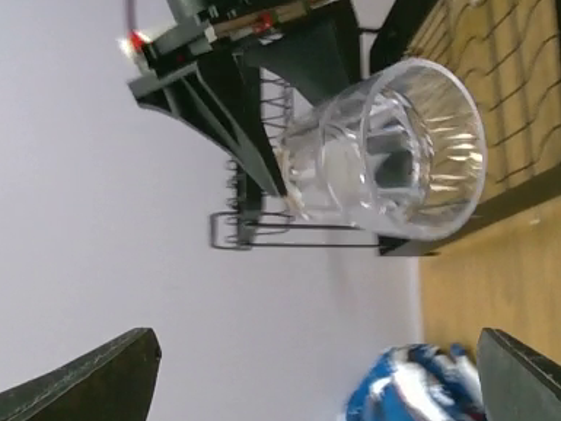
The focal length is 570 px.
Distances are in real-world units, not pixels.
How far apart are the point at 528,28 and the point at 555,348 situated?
0.282 meters

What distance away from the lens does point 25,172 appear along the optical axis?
0.752 metres

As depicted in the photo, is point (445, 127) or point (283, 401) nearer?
point (445, 127)

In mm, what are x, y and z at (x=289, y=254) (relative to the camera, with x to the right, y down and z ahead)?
(13, 59, 766)

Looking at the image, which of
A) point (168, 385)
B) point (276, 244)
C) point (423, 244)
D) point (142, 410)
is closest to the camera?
point (142, 410)

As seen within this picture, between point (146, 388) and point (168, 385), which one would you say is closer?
point (146, 388)

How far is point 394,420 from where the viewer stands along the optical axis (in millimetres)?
591

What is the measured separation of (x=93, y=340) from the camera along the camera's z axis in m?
0.715

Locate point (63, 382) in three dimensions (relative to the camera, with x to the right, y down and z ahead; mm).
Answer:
(-40, 32, 106)

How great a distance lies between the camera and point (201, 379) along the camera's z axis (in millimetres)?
719

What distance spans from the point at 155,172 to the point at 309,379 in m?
0.337

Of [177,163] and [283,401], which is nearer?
[283,401]

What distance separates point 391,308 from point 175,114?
0.504 m

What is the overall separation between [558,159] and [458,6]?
1.231ft

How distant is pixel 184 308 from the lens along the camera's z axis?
2.419ft

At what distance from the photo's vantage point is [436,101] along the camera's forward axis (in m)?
0.266

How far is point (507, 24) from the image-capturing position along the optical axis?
21.13 inches

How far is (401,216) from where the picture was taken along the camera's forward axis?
25.6 cm

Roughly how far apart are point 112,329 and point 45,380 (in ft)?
2.118

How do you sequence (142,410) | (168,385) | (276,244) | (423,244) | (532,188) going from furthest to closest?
(276,244) > (168,385) > (423,244) > (532,188) > (142,410)

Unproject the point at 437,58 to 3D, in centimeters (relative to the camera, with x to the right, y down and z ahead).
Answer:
(19.3, -18.5, 70.1)

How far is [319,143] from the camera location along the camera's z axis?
0.275 m

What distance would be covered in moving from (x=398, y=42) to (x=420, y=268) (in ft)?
0.965
